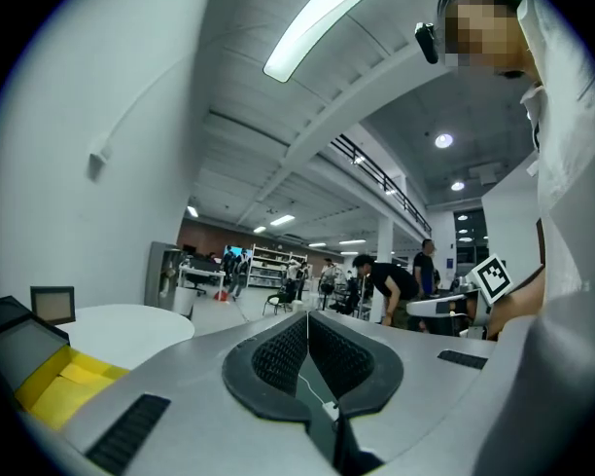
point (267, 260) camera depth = 517.3 cm
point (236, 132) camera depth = 150.8 cm
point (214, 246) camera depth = 476.7 cm
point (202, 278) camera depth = 368.7 cm
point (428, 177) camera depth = 406.7 cm
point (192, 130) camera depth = 114.6 cm
